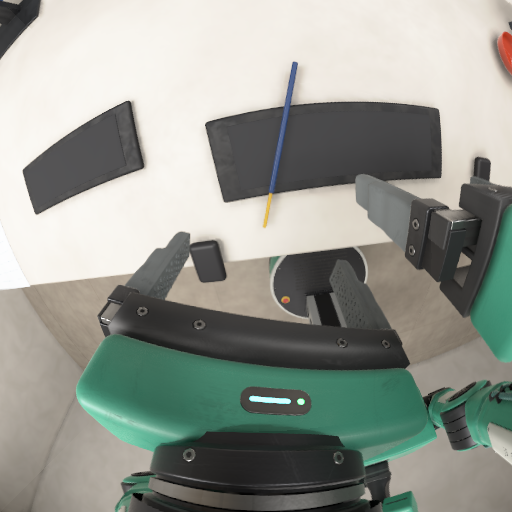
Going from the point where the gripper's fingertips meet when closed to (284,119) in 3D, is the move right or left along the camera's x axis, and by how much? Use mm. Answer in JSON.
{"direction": "right", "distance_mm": 51}

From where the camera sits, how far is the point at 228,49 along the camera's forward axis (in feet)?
1.083

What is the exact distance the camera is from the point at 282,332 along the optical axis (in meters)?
0.073

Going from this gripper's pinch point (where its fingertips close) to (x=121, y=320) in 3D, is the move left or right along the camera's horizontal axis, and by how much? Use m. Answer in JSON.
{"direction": "left", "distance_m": 0.050}

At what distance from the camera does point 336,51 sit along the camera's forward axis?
31.9 cm

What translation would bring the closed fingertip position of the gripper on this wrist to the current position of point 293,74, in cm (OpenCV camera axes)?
(6.9, -36.2, 17.2)

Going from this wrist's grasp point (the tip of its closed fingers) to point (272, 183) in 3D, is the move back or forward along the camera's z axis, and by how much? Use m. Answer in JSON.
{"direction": "forward", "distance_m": 0.290}

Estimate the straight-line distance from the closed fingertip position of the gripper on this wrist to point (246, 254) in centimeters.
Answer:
40.9

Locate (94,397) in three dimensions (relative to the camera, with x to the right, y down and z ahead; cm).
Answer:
(-4.1, 3.6, 3.8)

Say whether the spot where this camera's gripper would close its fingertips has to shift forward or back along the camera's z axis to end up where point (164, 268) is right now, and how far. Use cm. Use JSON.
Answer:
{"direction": "back", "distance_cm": 5.1}

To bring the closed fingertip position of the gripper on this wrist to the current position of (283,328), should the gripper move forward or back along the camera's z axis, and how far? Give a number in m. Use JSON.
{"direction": "back", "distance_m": 0.090}

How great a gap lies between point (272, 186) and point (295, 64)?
0.272 m

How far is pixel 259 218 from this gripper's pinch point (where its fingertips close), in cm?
37.1

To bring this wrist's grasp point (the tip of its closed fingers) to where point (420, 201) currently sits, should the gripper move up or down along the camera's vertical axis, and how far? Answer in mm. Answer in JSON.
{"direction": "up", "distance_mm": 21}

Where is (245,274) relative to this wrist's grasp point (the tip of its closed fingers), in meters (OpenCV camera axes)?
(-0.077, 0.125, 1.354)

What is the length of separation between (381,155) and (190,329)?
0.525 metres

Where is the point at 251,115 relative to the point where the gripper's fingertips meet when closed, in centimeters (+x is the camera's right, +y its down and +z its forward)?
(-1.5, -28.8, 22.9)

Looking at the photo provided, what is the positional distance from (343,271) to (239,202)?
1.297 feet

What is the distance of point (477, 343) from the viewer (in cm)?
195.3

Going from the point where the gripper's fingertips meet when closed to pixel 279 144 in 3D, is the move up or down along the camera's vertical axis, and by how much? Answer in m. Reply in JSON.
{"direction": "up", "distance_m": 0.227}
